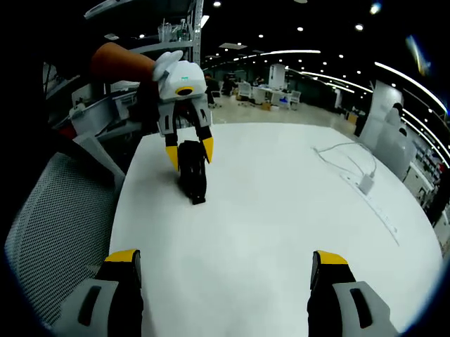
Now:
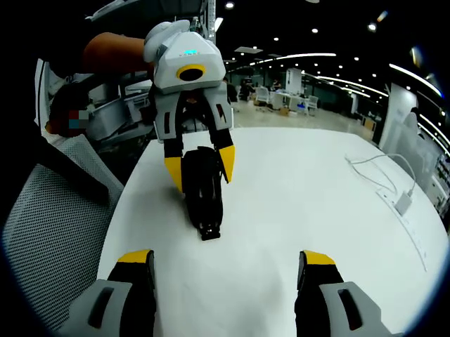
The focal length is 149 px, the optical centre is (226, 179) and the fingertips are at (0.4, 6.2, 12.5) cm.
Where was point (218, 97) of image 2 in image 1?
[201, 104]
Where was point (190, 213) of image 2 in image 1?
[183, 186]
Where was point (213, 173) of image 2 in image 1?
[200, 158]
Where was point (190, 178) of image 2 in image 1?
[184, 160]
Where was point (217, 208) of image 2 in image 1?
[203, 181]
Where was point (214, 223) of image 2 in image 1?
[201, 192]
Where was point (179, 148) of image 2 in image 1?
[175, 140]
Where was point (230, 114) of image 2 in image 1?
[209, 116]
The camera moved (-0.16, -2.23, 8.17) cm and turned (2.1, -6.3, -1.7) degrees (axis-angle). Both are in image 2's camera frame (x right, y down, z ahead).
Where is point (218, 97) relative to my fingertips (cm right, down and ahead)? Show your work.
Match in image 1: (201, 104)
Lens distortion: too large to triangulate
Depth ≈ 16.4 cm
Right of the camera ≈ -1.0 cm
Down from the camera ≈ -10.1 cm
Offset = (right, down, depth) − fingertips = (-1.0, -10.1, 16.4) − (0.4, 6.2, 12.5) = (-1.4, -16.3, 3.9) cm
Between the fingers? no
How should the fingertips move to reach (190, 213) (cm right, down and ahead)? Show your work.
Match in image 1: (183, 186)
Lens distortion: small
With the camera's turn undone = (183, 186) rotated by (-2.1, 6.3, 1.7) degrees = (200, 190)
Disparity in y = 190 − 213 = -23 px
Pixels from centre = 190 − 179 = 11 px
Depth = (focal length × move down − pixels from centre × move ahead) / disparity = (149 × (-2.23) − 11 × 8.17) / (-23) = (-332.27 − 89.87) / (-23) = -422.14 / (-23) = 18.4 cm
Right of the camera = (x − centre x) × depth / focal length = (190 − 226) × 18.4 / 149 = -4.4 cm
Down from the camera = (y − centre y) × depth / focal length = (213 − 179) × 18.4 / 149 = 4.2 cm
Offset = (right, down, depth) − fingertips = (-4.4, 4.2, 18.4) − (0.4, 6.2, 12.5) = (-4.8, -2.0, 5.9) cm
Between the fingers? no
